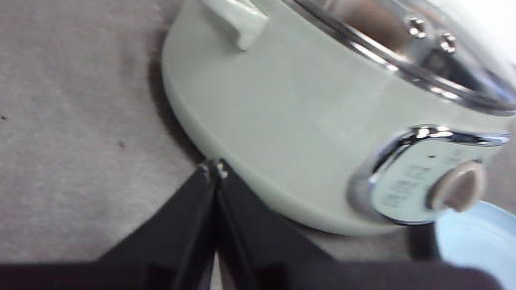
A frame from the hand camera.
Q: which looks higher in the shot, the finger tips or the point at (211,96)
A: The point at (211,96)
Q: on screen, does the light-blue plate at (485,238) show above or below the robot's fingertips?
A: Below
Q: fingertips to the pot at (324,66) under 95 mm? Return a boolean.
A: False
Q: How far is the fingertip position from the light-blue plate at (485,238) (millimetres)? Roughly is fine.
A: 366 mm
